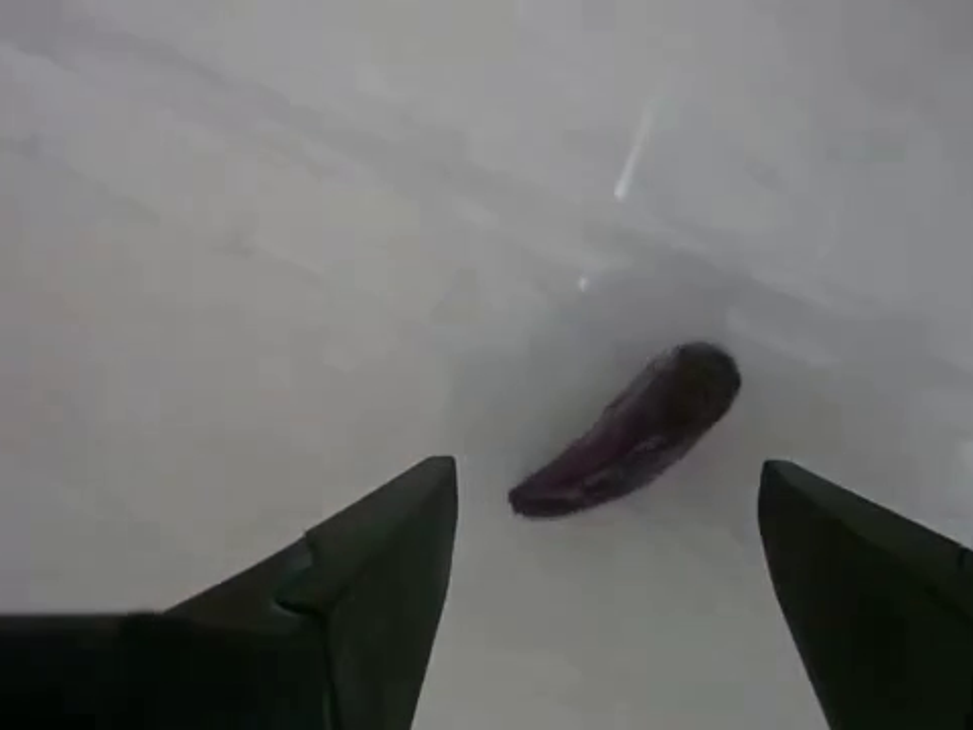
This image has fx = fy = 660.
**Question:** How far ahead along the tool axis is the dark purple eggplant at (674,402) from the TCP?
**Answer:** 30 millimetres

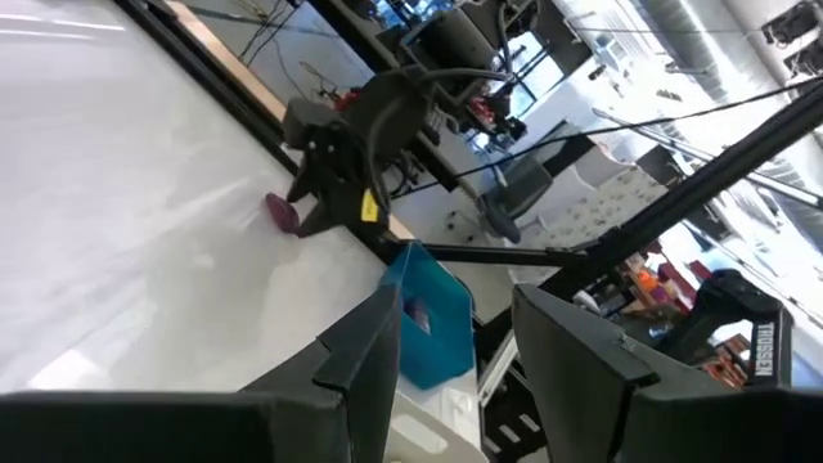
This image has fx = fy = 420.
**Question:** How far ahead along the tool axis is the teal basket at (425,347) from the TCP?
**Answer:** 299 millimetres

